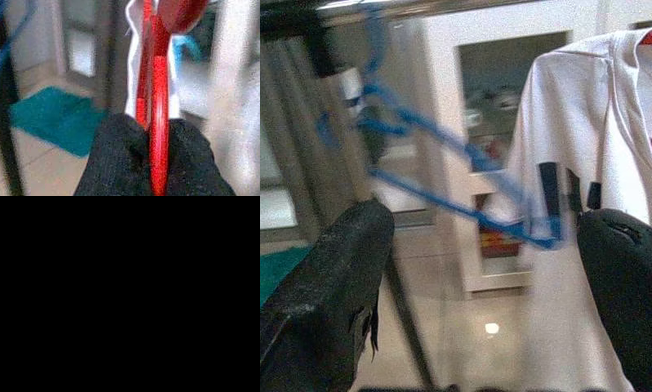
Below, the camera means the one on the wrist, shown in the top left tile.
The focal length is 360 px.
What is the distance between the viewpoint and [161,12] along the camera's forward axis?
0.070 m

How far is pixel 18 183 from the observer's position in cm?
52.8

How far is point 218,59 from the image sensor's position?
75.0 cm

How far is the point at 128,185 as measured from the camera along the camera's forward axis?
6.6 cm

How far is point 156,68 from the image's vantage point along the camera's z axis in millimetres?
84

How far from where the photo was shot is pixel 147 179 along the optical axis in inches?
2.78

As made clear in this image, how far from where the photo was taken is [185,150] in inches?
2.95

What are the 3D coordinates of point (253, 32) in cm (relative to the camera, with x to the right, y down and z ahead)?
(24.7, -13.3, 72.3)

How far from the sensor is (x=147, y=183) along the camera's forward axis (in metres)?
0.070

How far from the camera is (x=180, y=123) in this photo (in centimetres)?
8.6
